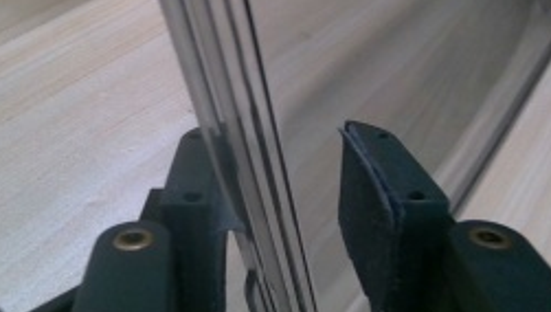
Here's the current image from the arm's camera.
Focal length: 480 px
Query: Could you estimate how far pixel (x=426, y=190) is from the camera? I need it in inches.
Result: The camera is 3 in from pixel (x=426, y=190).
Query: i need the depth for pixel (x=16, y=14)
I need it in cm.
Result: Estimated at 18 cm.
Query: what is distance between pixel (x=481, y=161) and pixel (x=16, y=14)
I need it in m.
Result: Best guess: 0.21 m.
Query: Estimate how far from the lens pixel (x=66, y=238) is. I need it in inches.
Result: Its depth is about 6 in.
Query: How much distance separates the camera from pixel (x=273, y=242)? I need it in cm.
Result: 9 cm, roughly.
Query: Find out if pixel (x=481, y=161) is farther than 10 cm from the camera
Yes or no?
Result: yes
